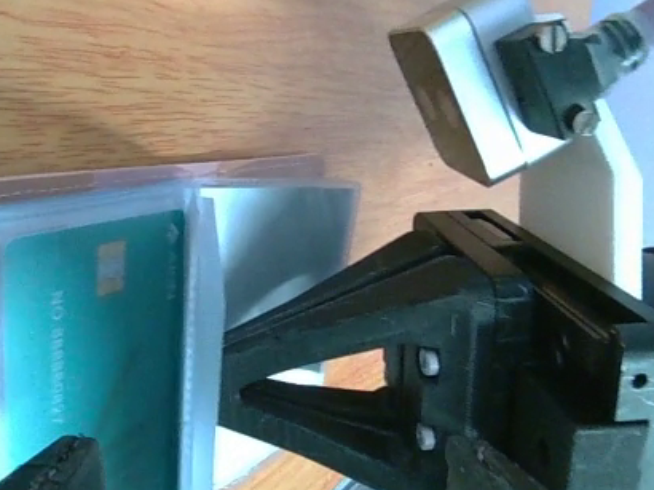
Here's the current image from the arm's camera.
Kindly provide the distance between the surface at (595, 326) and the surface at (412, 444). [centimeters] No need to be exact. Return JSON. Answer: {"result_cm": 6}
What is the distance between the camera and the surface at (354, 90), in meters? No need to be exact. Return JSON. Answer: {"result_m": 0.23}
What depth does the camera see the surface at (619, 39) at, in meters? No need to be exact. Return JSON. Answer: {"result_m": 0.13}
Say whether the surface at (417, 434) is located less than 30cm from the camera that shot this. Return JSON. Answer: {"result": true}
